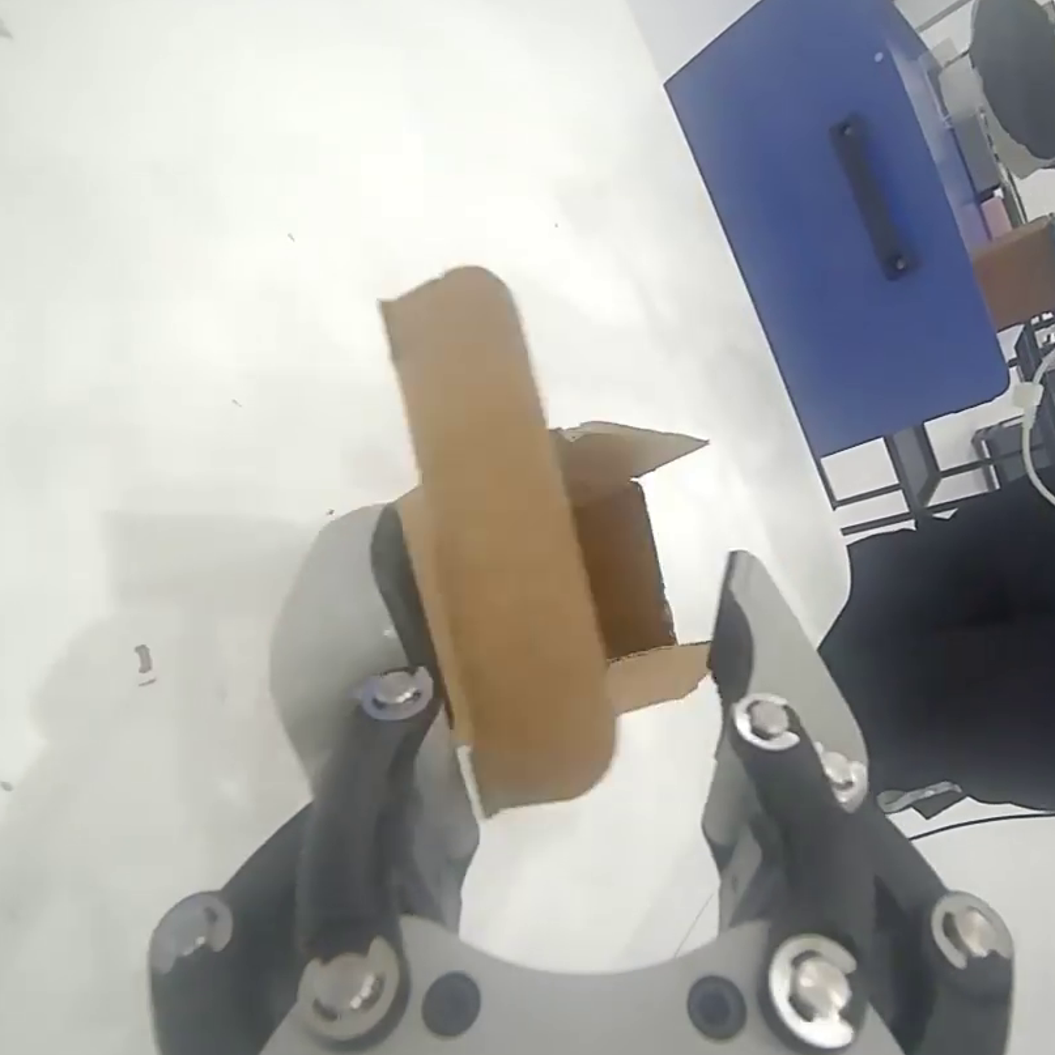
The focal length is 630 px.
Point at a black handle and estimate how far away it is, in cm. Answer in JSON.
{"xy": [847, 133], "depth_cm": 51.3}
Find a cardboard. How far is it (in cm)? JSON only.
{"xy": [527, 531], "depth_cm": 8.5}
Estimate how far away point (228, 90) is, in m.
0.232
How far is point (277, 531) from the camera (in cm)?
21.3
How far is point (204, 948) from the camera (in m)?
0.063
